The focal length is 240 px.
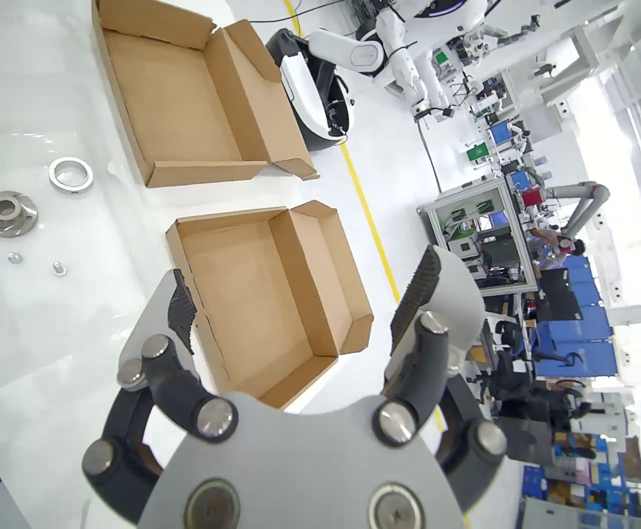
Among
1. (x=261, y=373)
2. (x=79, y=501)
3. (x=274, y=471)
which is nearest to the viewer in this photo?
(x=274, y=471)

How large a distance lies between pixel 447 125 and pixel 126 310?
18.610 feet

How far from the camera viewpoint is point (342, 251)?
0.67m

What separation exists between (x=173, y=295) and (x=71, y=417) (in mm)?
330

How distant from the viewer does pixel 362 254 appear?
77.16 inches

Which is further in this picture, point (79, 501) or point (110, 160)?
point (110, 160)

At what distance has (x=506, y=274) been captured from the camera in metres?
2.92

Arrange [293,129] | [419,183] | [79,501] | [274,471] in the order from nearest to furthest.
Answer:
[274,471], [79,501], [293,129], [419,183]

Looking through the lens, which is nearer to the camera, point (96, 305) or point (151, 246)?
point (96, 305)

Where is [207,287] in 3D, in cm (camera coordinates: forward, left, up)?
(40.4, 16.7, -5.2)

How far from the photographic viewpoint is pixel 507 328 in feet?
8.62

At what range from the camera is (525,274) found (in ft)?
8.13

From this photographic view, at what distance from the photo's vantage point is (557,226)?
2677 mm

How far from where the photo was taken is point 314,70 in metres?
1.48

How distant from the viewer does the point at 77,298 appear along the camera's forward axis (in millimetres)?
297

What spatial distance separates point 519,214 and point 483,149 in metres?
3.23

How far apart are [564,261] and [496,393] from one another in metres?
1.86

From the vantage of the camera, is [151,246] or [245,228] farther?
[245,228]

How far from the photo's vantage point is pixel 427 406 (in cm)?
6.3

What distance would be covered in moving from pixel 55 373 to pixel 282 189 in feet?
1.59

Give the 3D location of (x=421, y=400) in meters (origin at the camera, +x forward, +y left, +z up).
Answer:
(0.063, -0.032, -0.039)

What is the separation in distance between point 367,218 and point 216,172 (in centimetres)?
182.5

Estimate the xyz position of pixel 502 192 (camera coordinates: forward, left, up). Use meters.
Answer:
(2.390, -2.062, 0.671)
